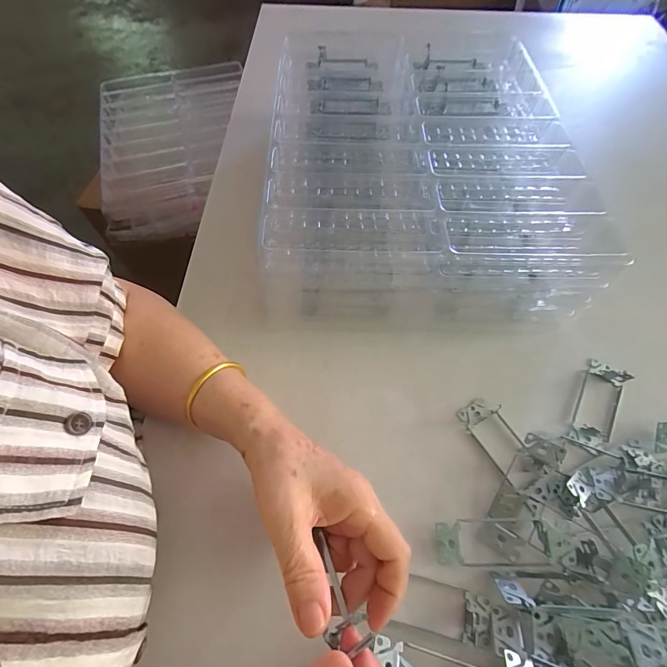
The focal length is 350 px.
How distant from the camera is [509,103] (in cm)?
45.3

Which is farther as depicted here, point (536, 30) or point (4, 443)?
point (536, 30)

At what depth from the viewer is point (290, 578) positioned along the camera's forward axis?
0.208 meters

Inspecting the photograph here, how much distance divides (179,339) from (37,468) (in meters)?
0.160

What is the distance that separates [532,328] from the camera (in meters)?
0.407

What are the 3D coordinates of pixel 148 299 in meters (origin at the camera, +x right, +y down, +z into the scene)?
(-0.187, -0.035, 0.356)

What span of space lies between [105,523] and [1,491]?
2.02 inches

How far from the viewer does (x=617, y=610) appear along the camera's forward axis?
0.849ft

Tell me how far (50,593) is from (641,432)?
474mm

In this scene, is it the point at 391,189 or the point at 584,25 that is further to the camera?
the point at 584,25

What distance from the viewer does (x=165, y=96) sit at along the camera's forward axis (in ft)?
2.750

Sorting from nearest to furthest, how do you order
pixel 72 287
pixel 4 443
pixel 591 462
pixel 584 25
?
1. pixel 4 443
2. pixel 72 287
3. pixel 591 462
4. pixel 584 25

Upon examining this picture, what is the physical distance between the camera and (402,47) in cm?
46.9

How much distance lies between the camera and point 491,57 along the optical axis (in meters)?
0.495

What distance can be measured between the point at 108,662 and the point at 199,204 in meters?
0.729

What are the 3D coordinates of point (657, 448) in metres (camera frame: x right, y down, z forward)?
(0.313, 0.111, 0.341)

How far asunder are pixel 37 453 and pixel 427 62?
622 mm

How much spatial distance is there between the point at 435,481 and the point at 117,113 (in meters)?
1.043

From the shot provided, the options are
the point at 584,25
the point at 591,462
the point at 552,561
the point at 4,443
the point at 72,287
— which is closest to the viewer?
the point at 4,443

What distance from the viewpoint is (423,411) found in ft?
1.187

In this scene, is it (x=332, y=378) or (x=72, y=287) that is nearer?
(x=72, y=287)

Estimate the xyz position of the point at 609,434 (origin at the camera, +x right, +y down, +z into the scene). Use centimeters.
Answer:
(27.4, 10.0, 35.1)

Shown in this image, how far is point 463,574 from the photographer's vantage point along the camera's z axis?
0.293 meters
